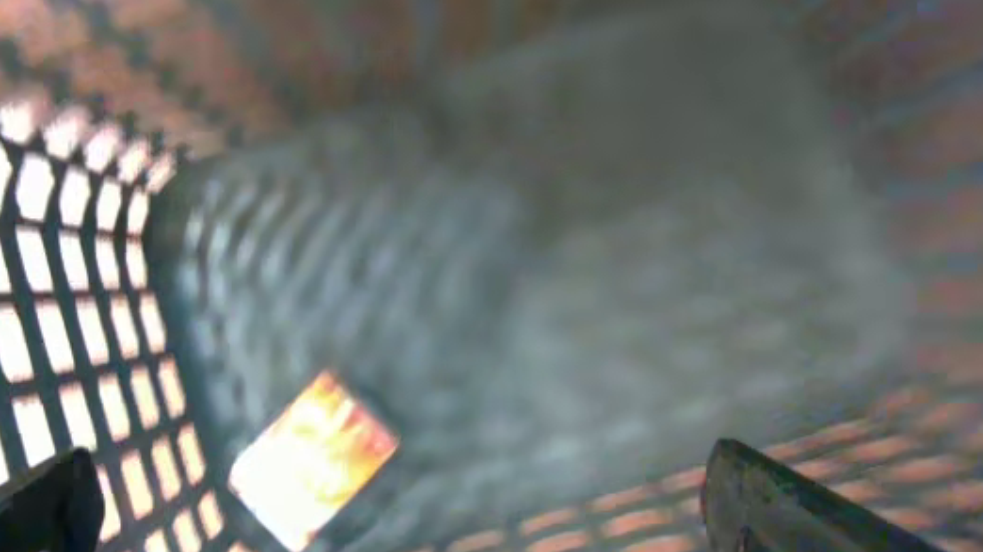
Q: Give a pixel on an orange packet, and its distance along the optical axis in cm. If it isn't there, say "null".
A: (311, 458), 30.0 cm
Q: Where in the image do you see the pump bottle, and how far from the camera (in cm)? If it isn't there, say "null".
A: null
